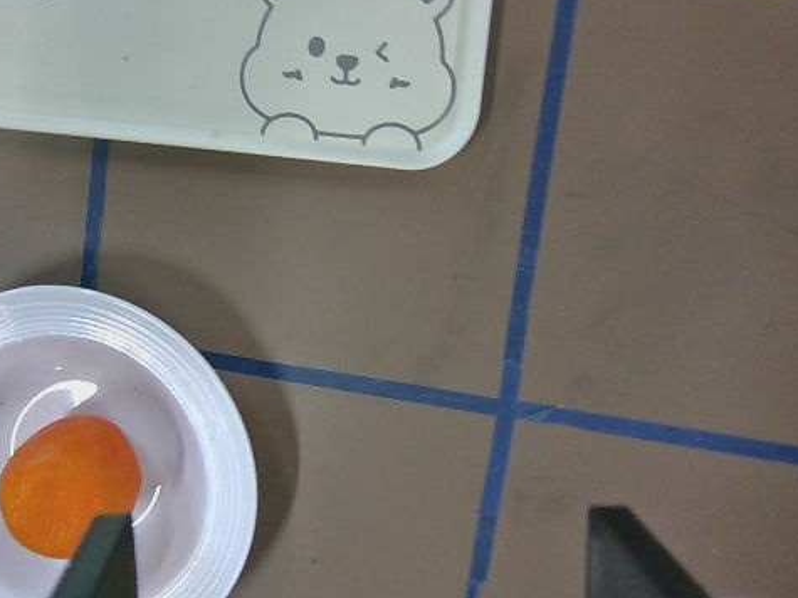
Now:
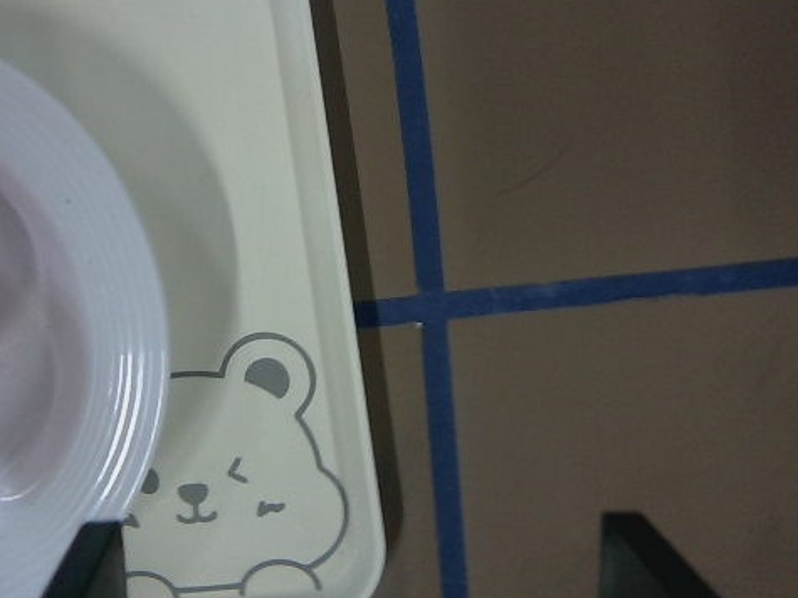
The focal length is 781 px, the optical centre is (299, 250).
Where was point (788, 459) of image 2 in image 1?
[790, 109]
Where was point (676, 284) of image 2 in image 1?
out of view
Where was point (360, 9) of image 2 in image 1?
out of view
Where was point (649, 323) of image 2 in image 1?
out of view
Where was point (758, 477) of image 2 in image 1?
[766, 118]
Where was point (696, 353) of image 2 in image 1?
[747, 22]
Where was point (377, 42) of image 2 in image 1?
out of view
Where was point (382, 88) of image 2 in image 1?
out of view
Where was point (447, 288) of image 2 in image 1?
out of view
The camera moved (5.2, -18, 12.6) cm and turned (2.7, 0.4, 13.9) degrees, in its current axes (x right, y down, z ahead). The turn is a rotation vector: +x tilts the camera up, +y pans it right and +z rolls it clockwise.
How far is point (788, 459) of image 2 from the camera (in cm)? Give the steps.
In image 1: (790, 109)
Lens distortion: small
Without the rotation = (790, 109) rotated by (-2.7, -0.4, -13.9) degrees = (734, 36)
Disparity in y = 36 - 459 = -423 px
Pixels from centre = 36 - 250 = -214 px
Depth = (focal length × move down - pixels from centre × move ahead) / disparity = (781 × (-18) - (-214) × 12.6) / (-423) = (-14058 - (-2696.4)) / (-423) = -11361.6 / (-423) = 26.9 cm
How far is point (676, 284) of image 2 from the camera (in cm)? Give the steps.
In image 1: out of view, so can't triangulate
Depth ≈ 26.6 cm
